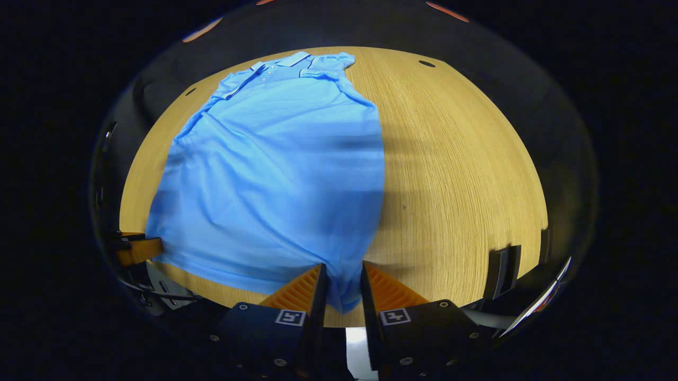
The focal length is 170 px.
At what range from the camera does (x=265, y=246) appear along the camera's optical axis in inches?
5.34

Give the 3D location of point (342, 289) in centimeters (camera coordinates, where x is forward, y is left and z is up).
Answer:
(12.5, -0.3, -9.3)

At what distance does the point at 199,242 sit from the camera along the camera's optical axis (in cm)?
13.1

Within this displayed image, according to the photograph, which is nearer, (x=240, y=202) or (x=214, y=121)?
(x=240, y=202)

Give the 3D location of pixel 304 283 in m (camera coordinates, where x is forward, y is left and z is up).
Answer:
(0.105, 0.026, -0.073)

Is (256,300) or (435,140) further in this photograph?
(435,140)

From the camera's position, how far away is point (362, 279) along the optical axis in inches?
4.79

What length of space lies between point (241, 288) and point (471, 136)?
1.197ft

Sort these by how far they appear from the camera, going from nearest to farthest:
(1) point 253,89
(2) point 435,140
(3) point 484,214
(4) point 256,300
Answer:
(4) point 256,300 < (3) point 484,214 < (2) point 435,140 < (1) point 253,89

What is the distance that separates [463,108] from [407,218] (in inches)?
10.68

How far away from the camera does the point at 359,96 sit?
19.6 cm

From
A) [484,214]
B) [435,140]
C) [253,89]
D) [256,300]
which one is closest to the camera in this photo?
[256,300]

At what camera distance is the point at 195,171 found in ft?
0.536

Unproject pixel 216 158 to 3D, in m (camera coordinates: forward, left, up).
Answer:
(0.170, 0.158, 0.053)

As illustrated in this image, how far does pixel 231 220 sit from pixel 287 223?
62 millimetres

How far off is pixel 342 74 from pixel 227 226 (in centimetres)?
30.7

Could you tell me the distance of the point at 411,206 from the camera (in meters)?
0.151

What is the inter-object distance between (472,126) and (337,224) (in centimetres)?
27.2

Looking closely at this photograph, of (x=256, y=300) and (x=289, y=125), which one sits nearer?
(x=256, y=300)

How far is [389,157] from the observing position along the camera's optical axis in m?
0.171

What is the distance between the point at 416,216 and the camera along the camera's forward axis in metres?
0.147

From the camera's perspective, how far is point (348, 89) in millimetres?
203

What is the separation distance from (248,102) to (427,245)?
334 mm
